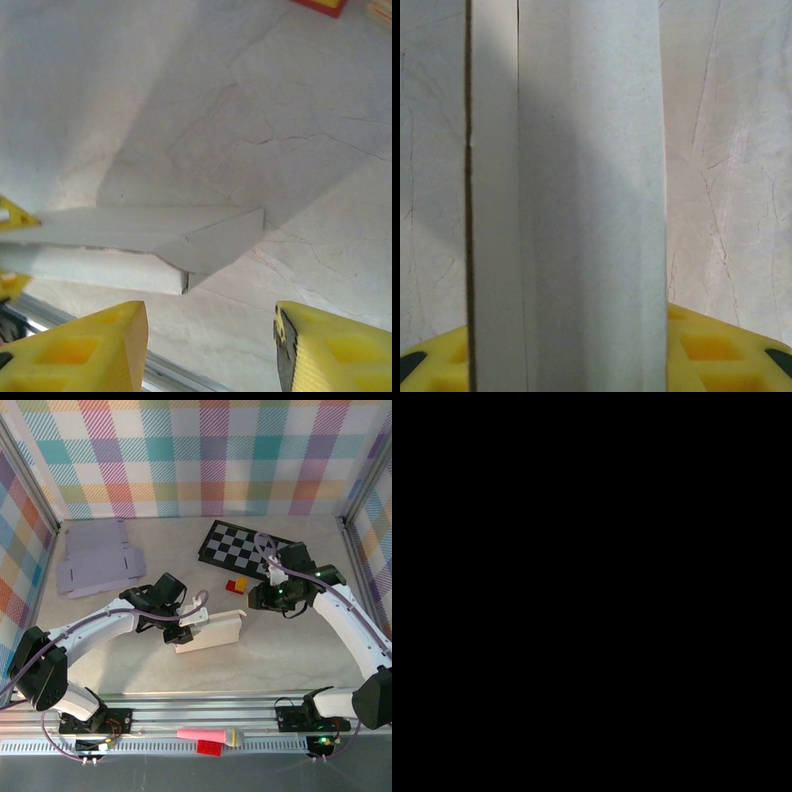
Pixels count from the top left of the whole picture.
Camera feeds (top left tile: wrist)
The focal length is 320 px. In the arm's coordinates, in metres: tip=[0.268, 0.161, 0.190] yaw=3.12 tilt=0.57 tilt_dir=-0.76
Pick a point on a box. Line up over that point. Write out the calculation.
Box: at (151, 240)
Where the gripper would land: (306, 222)
Offset right in the image ≈ -0.058 m
Offset up in the image ≈ 0.006 m (measured parallel to the ground, though from here the point appears below the landing spot)
Image right, in the arm's axes = (cos(yaw), sin(yaw)) = (cos(3.12), sin(3.12)) = (-1.000, 0.022)
Image up, in the arm's axes = (-sin(yaw), cos(yaw)) = (-0.022, -1.000)
Move = offset right × image right + offset up × image up = -0.058 × (-1.000, 0.022) + 0.006 × (-0.022, -1.000) = (0.058, -0.007) m
Goal = tip + move = (0.268, 0.161) + (0.058, -0.007) = (0.326, 0.154) m
Length of the move = √(0.058² + (-0.007)²) = 0.058 m
Lined up before the move (within 0.02 m)? 0.058 ≥ 0.02, so no
